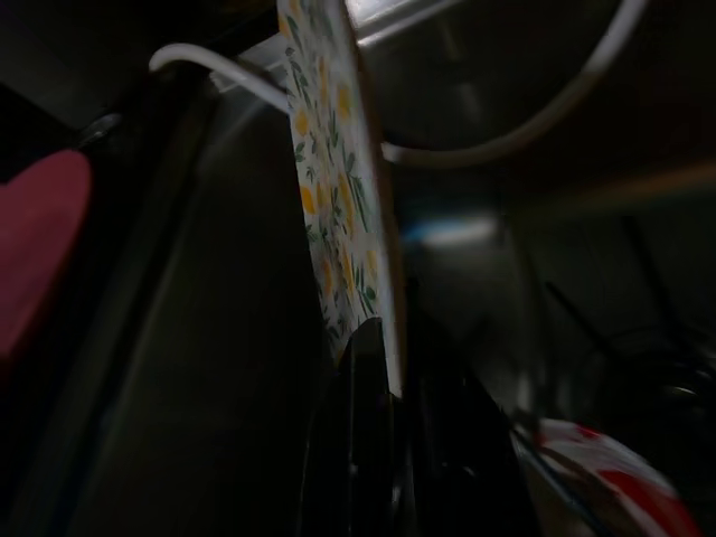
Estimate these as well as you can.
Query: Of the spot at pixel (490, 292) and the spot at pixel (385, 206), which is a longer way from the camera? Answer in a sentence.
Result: That's the spot at pixel (490, 292).
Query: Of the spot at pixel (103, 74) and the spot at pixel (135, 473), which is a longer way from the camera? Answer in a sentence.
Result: That's the spot at pixel (103, 74).
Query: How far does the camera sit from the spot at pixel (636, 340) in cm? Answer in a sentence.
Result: Its depth is about 29.0 centimeters.
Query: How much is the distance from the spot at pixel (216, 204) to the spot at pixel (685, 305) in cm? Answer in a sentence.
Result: It comes to 31.6 centimeters.
